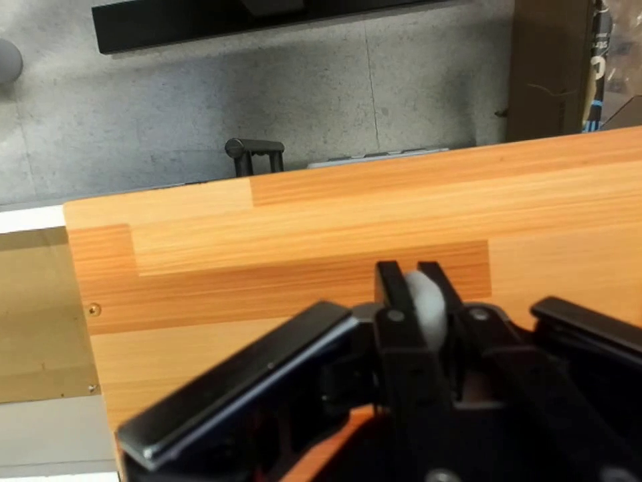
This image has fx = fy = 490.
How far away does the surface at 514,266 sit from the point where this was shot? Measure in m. 0.250 metres
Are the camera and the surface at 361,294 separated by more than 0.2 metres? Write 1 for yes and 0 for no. 1
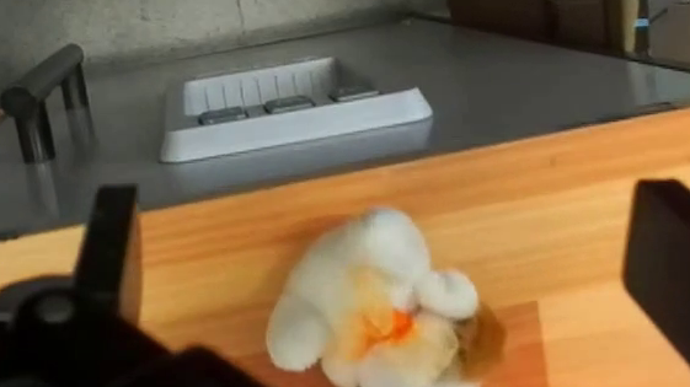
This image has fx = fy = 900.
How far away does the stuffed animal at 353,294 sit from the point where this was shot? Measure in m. 0.217 metres
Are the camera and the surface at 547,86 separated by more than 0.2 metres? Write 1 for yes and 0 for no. 1
